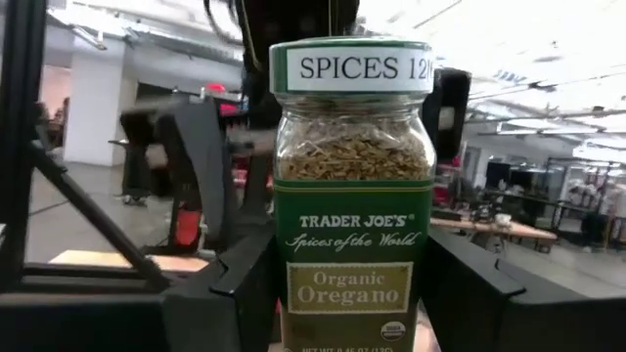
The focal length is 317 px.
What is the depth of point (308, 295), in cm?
8.5
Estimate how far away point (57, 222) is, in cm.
292.9
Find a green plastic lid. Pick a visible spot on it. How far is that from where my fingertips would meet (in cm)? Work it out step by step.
Where the fingertips would meet: pixel (345, 231), depth ≈ 10.9 cm
Green plastic lid: pixel (352, 68), depth ≈ 7.3 cm
Ahead = object depth − fingertip depth = 7.3 − 10.9 = -3.6 cm
Right of the fingertips ≈ -0.2 cm
Down from the fingertips ≈ -4.4 cm
Total distance = √(ahead² + right² + down²) = √((-3.6)² + (-0.2)² + (-4.4)²) = 5.7 cm
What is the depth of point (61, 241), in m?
2.54
